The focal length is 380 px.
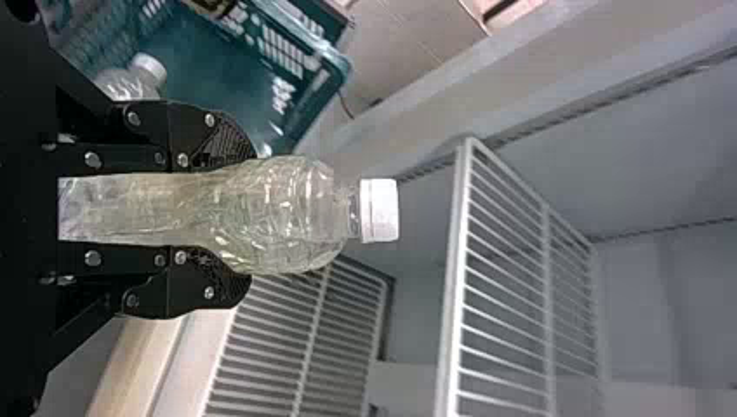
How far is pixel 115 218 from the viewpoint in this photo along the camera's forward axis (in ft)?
0.438

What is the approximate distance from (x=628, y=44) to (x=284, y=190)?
0.287 metres

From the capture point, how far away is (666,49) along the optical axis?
0.277 m

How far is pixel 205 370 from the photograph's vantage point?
566 millimetres

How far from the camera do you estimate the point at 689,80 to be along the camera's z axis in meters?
0.297

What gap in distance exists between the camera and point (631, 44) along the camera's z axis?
10.98 inches

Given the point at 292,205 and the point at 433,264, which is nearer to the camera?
the point at 292,205

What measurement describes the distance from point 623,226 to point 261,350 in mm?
596

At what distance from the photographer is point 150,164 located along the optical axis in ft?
0.416

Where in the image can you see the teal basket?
(214, 65)

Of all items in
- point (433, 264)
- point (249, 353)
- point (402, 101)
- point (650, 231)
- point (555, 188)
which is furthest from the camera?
point (433, 264)

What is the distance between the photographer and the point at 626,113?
0.336m

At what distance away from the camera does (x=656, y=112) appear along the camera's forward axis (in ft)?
1.081

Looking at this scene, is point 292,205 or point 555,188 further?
point 555,188

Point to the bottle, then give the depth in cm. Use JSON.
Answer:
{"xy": [282, 214], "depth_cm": 14.0}

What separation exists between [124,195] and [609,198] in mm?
503

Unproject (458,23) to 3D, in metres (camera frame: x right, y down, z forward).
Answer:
(0.246, -0.540, 1.105)

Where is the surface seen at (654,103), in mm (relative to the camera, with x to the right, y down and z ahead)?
(241, -89, 322)

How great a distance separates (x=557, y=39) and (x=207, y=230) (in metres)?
0.290
